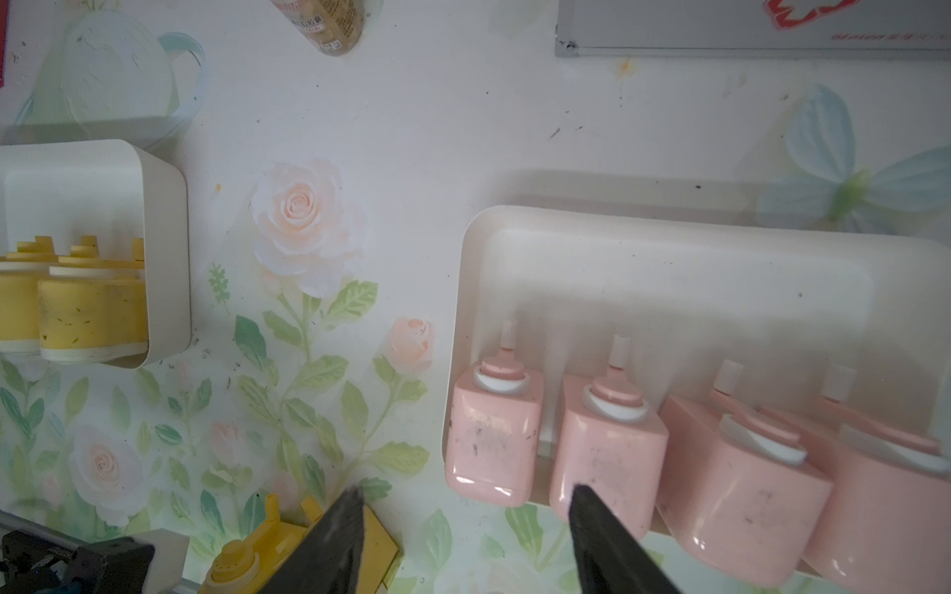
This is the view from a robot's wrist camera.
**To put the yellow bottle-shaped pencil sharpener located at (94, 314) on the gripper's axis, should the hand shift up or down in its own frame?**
Down.

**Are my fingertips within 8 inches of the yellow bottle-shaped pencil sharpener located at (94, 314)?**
No.

